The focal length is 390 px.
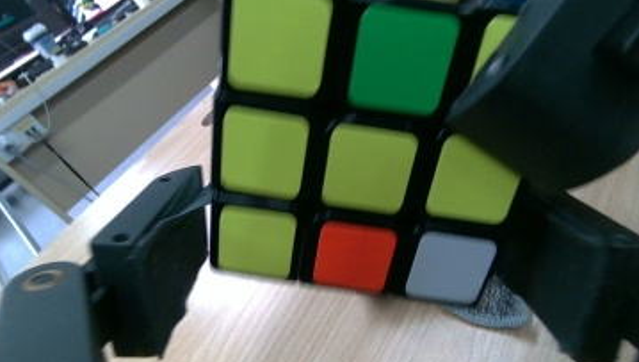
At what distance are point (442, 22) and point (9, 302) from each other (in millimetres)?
81

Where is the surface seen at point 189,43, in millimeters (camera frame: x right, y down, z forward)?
(-579, -610, 1700)

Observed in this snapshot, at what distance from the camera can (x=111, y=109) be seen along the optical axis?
4.857 ft

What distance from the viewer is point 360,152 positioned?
0.071m

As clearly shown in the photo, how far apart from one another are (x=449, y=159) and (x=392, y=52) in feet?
0.069

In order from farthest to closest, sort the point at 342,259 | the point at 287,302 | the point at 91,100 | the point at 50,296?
the point at 91,100, the point at 287,302, the point at 342,259, the point at 50,296

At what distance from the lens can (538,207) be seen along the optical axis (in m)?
0.080

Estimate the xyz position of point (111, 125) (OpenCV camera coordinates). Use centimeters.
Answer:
(-81.8, -21.7, 148.4)

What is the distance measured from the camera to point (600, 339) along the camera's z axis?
69 mm

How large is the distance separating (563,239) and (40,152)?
163.2 centimetres

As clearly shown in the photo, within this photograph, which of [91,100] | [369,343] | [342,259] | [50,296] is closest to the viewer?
[50,296]

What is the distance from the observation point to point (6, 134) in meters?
1.256

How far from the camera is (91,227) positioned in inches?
16.80

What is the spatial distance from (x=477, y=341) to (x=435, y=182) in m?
0.126

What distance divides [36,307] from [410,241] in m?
0.073

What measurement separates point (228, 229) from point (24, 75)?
1.703m

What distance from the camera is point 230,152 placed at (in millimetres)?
72

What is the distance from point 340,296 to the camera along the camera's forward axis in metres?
0.213

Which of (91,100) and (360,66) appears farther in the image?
(91,100)

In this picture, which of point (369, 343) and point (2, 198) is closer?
point (369, 343)

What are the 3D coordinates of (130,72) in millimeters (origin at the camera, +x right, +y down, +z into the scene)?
(-760, -437, 1527)

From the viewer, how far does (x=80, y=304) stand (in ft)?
0.193

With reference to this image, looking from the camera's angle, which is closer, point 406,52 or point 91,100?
point 406,52
